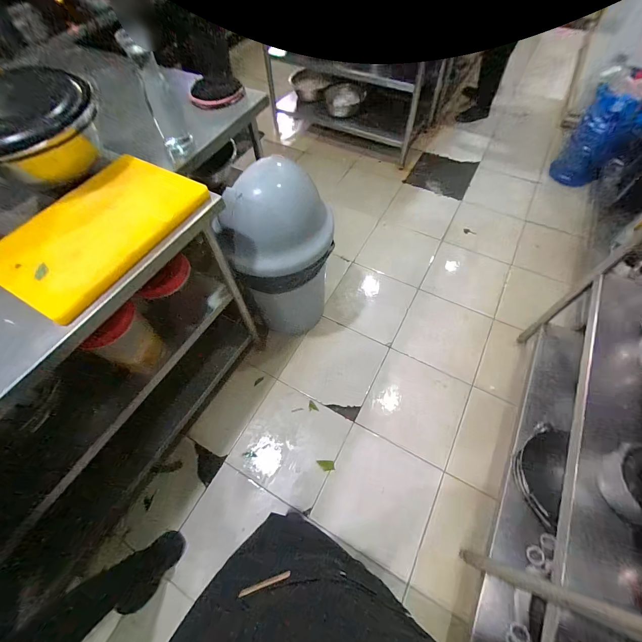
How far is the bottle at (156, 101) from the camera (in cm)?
88.2
